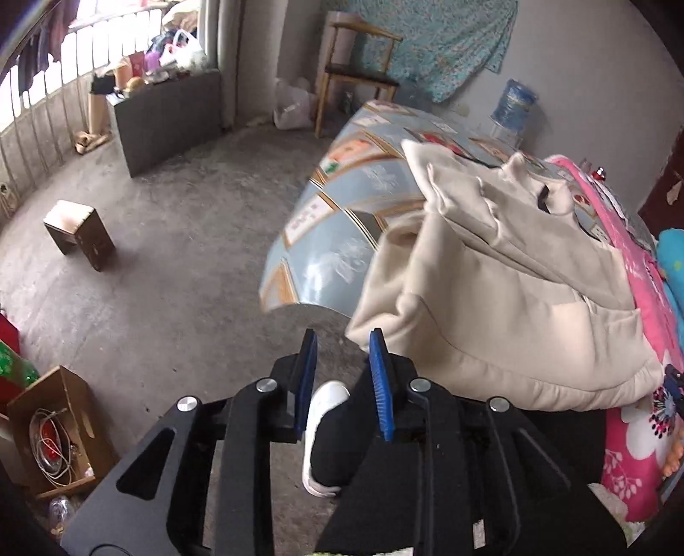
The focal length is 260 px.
[INFO] depth at the wooden chair located at (x=359, y=69): 1.213 metres
[INFO] measured distance the cream sweatshirt located at (x=505, y=291) to the table located at (x=342, y=213): 0.170 metres
[INFO] viewer distance to the table located at (x=342, y=213): 0.253 metres
[INFO] the point at (x=316, y=120) depth (from camera): 1.293 metres
